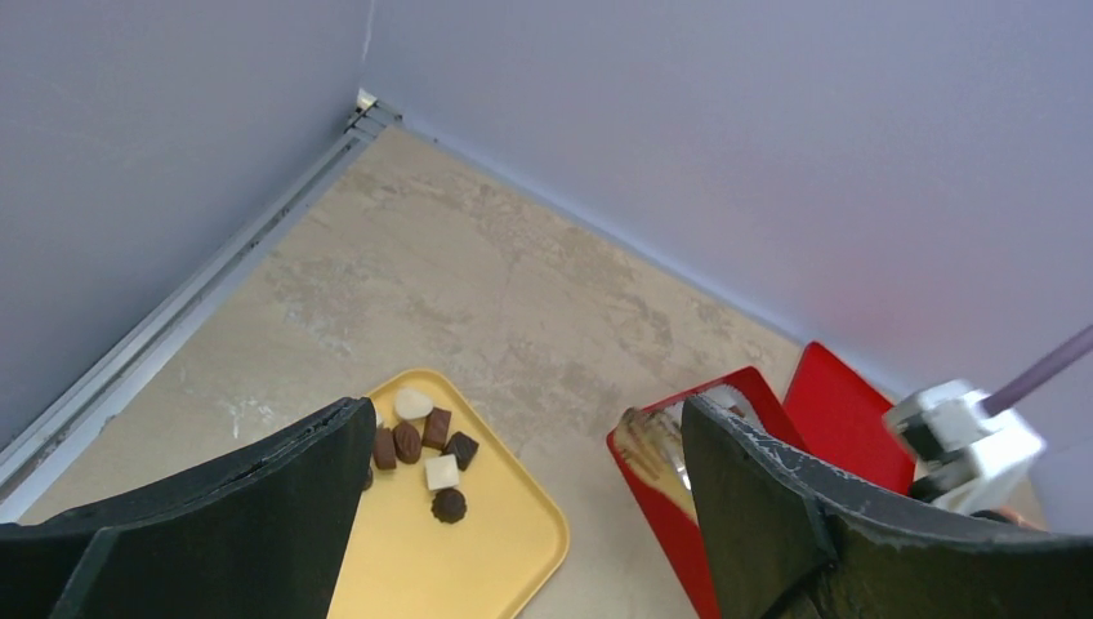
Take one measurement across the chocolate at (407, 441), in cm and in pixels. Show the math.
Actual size ≈ 3.5 cm
Edge pixels: (407, 422), (407, 463)
Size in the image = 463 - 422 = 41 px
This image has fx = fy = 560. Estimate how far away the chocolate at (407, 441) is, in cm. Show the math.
Depth = focal length × actual size / size in the image = 560 × 3.5 / 41 = 47.8 cm
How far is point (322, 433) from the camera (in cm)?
11.5
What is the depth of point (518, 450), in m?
0.531
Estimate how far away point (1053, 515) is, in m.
0.826
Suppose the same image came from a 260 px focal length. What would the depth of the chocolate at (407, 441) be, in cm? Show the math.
Depth = focal length × actual size / size in the image = 260 × 3.5 / 41 = 22.2 cm
